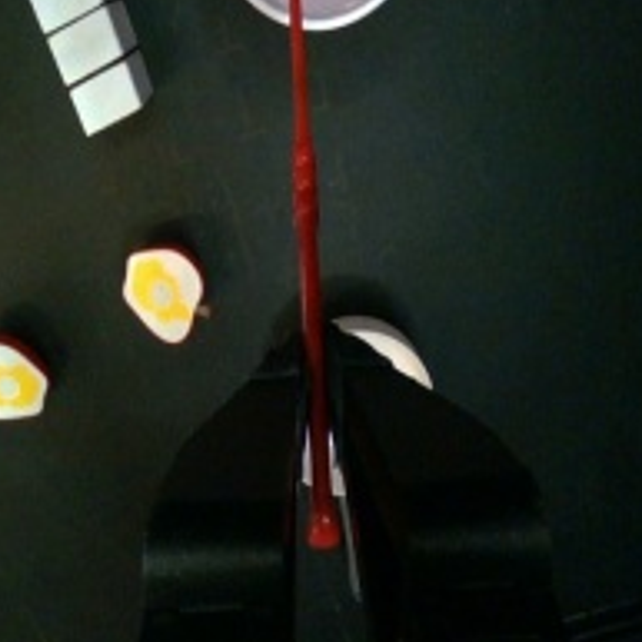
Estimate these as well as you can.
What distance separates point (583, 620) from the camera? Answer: 20.8 inches.
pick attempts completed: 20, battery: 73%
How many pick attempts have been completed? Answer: 20 pick attempts have been completed.
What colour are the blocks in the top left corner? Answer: They are white, or a very pale grey.
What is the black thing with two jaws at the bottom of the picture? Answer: A robot gripper
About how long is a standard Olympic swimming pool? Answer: An Olympic swimming pool is 50 metres long.
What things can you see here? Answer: I can see a black gripper holding a thin red stick-like object, two small pieces with white and yellow faces, some white blocks, and parts of two pale round objects on a dark surface.
